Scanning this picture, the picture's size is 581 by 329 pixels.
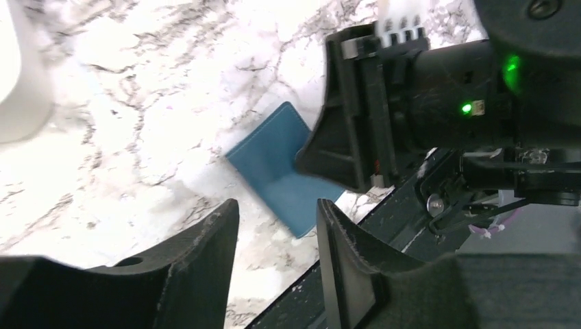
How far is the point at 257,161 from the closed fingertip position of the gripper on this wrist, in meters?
0.113

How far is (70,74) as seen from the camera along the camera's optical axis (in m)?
0.211

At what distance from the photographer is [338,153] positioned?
0.212 metres

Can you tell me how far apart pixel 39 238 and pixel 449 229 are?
414mm

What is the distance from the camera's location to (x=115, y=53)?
0.735 feet

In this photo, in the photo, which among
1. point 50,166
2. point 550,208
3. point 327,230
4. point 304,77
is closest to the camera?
point 327,230

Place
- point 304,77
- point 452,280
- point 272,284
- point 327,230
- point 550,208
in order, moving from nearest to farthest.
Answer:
point 452,280
point 327,230
point 272,284
point 304,77
point 550,208

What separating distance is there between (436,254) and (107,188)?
0.365m

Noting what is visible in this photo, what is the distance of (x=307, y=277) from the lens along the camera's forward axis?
11.54 inches

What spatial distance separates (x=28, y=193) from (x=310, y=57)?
258mm

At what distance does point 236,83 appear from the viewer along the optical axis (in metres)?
0.266

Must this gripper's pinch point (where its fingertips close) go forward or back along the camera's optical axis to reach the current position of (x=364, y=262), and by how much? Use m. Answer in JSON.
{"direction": "back", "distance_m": 0.078}

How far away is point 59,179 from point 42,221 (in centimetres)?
3.0

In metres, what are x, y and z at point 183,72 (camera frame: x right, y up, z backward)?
(-0.092, 0.079, -0.246)

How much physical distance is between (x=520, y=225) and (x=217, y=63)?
1.648 feet

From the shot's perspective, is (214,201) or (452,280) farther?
(214,201)

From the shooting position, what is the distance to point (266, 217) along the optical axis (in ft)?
0.902

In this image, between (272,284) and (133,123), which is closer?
(133,123)

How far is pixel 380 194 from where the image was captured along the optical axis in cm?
33.9

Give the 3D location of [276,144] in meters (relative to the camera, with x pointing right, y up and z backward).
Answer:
(-0.015, 0.020, -0.262)

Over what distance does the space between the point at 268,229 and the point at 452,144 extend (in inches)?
6.86

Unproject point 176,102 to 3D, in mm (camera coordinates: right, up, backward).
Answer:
(-96, 54, -243)

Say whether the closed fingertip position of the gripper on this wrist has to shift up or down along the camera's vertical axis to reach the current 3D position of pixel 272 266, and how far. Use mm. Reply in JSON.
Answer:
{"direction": "down", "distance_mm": 73}

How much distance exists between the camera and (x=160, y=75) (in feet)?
0.781

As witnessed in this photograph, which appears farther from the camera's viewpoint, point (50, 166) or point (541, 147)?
point (50, 166)

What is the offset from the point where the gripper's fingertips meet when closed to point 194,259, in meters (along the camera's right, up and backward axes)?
(-0.019, -0.006, 0.070)

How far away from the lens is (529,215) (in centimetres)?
47.3
